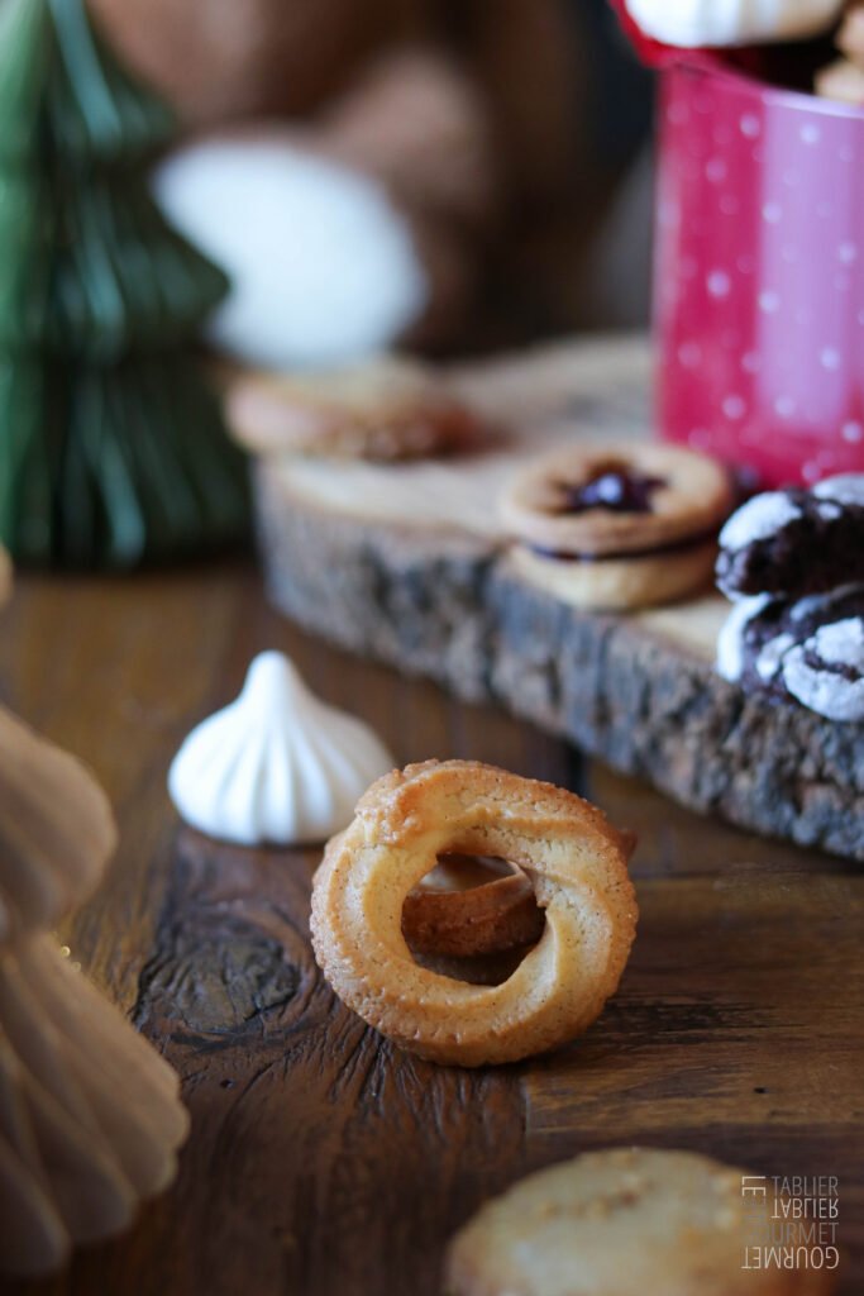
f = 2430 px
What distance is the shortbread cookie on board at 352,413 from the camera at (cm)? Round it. 55 centimetres
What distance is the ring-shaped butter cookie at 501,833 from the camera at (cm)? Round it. 39 centimetres
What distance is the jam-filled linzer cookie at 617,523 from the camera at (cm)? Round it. 46 centimetres
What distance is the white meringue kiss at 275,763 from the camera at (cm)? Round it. 46 centimetres
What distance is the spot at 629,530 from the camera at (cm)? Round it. 46 centimetres
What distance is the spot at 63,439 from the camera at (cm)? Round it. 57 centimetres
